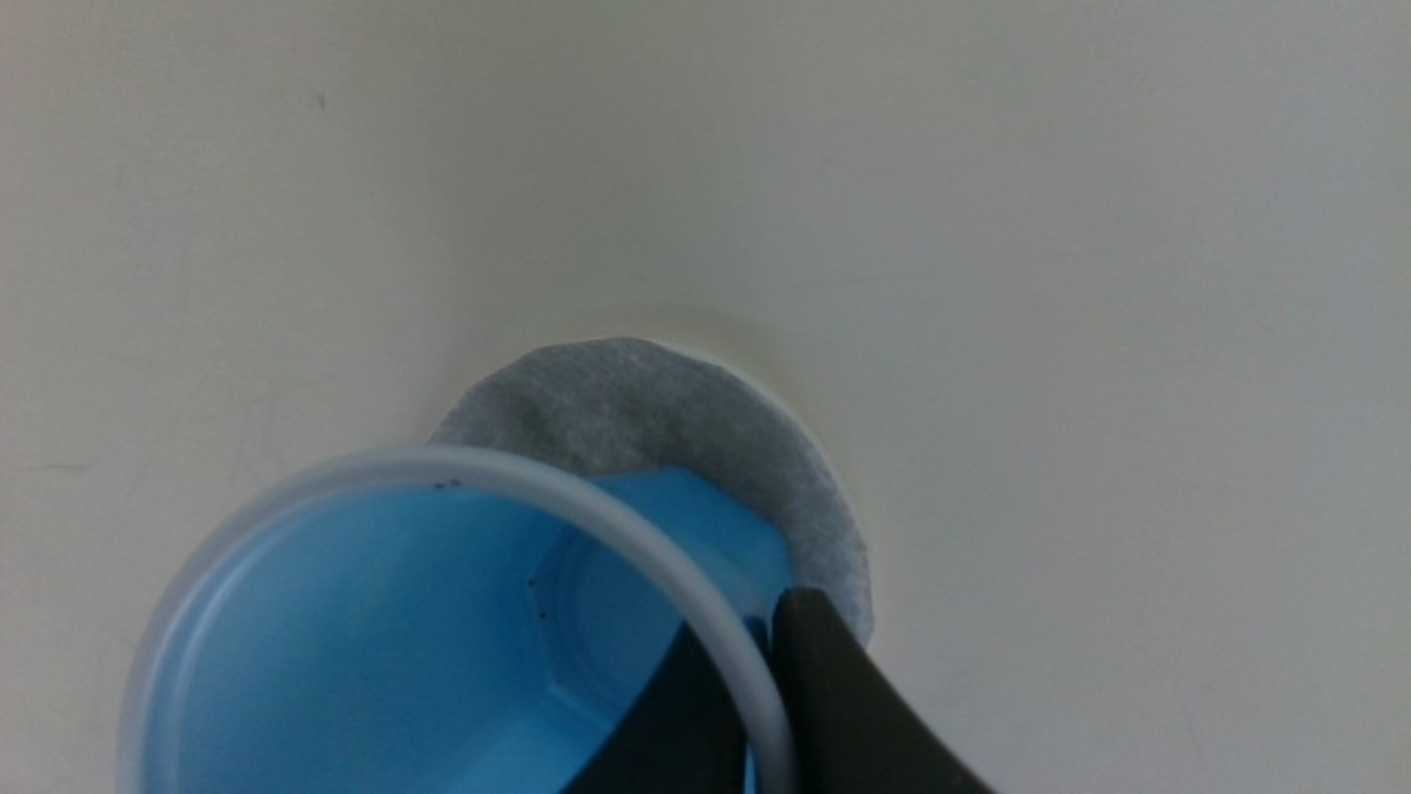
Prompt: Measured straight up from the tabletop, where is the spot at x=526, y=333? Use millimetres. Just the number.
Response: 0

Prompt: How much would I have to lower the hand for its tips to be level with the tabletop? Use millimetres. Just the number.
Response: 52

